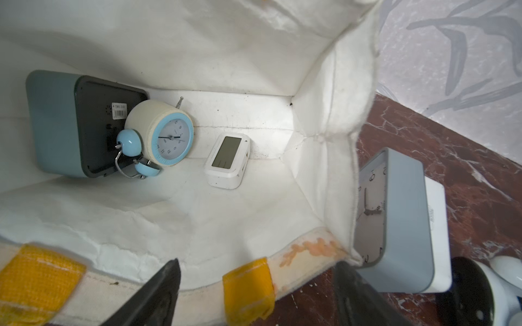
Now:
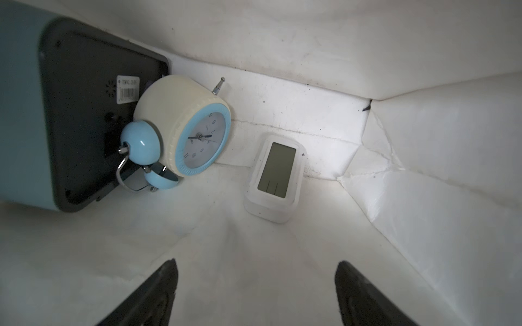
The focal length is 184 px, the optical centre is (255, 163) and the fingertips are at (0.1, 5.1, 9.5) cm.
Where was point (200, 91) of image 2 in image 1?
[165, 106]
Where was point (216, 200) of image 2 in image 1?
[187, 180]
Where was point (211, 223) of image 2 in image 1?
[183, 193]
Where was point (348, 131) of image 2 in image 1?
[283, 122]
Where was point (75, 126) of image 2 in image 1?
[92, 130]
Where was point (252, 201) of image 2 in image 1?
[207, 173]
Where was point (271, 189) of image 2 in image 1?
[221, 165]
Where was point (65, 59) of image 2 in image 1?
[85, 96]
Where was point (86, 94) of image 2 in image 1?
[96, 113]
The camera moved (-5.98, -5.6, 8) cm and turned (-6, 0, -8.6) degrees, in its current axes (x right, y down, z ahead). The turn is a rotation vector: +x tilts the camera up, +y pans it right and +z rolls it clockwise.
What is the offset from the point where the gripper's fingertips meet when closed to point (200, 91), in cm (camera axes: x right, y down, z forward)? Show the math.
Match in image 1: (165, 106)
Lens distortion: small
Corrected for the turn = (165, 106) rotated by (6, 0, 8.6) degrees = (173, 71)
Shift in x = 173 − 200 = -27 px
Pixels from centre = 173 − 255 = -82 px
Depth = (focal length × move right − pixels from centre × move ahead) ÷ shift = (184 × (-5.98) − (-82) × 8) ÷ (-27) = (-1100.32 − (-656)) ÷ (-27) = -444.32 ÷ (-27) = 16.5 cm
Right of the camera ≈ -4.8 cm
Down from the camera ≈ -6.1 cm
Offset = (right, down, depth) − fingertips = (-4.8, -6.1, 16.5) − (0.1, 5.1, 9.5) = (-4.9, -11.2, 7.0) cm
Between the fingers? no
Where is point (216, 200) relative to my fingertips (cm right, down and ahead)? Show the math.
Match in image 1: (187, 180)
Lens distortion: small
Corrected for the turn = (187, 180) rotated by (6, 0, 8.6) degrees = (187, 150)
Shift in y = 150 − 200 = -50 px
Pixels from centre = 150 − 163 = -13 px
Depth = (focal length × move down − pixels from centre × move ahead) ÷ shift = (184 × (-5.6) − (-13) × 8) ÷ (-50) = (-1030.4 − (-104)) ÷ (-50) = -926.4 ÷ (-50) = 18.5 cm
Right of the camera ≈ -3.9 cm
Down from the camera ≈ 3.4 cm
Offset = (right, down, depth) − fingertips = (-3.9, 3.4, 18.5) − (0.1, 5.1, 9.5) = (-4.0, -1.7, 9.0) cm
Between the fingers? no
